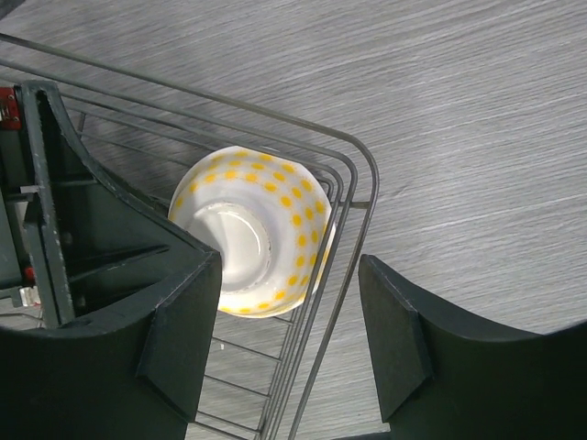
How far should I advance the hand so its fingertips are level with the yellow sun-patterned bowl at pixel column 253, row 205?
To be level with the yellow sun-patterned bowl at pixel column 253, row 205, the gripper must still advance 5.1 cm.
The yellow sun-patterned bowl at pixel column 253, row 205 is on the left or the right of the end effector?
The yellow sun-patterned bowl at pixel column 253, row 205 is positioned to the gripper's left.
